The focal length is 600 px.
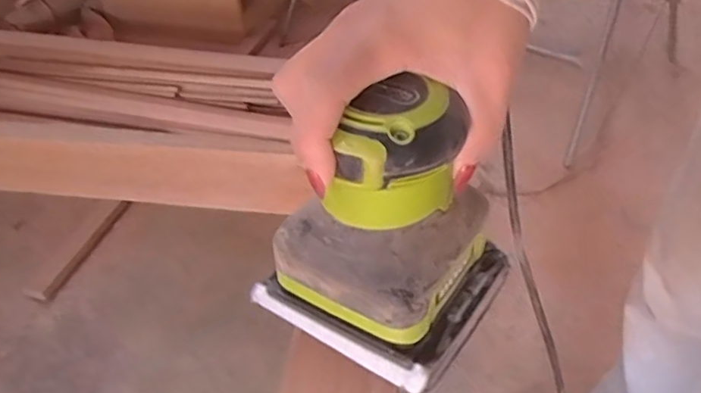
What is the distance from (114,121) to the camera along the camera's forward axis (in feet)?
4.85

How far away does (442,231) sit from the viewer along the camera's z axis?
0.935ft

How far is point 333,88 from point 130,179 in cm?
38.0

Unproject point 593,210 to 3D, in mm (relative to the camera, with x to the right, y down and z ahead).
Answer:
(512, 31, 1282)

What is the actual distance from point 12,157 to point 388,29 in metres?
0.47

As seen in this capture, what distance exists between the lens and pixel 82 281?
1.21 metres

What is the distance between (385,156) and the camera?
0.788 feet

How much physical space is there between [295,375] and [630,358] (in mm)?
531

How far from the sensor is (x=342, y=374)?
0.33m

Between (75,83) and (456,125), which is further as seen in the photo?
(75,83)

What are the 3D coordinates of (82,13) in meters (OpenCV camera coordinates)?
(-0.928, -0.635, 2.028)

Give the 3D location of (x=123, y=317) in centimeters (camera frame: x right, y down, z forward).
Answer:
(-44.9, 24.0, 115.3)

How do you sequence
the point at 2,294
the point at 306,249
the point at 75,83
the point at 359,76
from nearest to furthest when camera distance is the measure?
the point at 359,76
the point at 306,249
the point at 2,294
the point at 75,83

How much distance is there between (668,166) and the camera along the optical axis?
1.28 meters

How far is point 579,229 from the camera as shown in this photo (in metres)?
1.26

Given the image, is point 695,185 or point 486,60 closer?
point 486,60

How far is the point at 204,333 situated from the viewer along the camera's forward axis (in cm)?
112.4

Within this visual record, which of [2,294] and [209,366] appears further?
[2,294]

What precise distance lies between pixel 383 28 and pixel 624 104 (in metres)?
1.61

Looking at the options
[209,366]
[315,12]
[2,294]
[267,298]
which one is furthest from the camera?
[315,12]

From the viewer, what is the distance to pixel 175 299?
1176 mm

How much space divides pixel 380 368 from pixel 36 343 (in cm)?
104.5

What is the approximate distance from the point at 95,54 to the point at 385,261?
153.0 cm
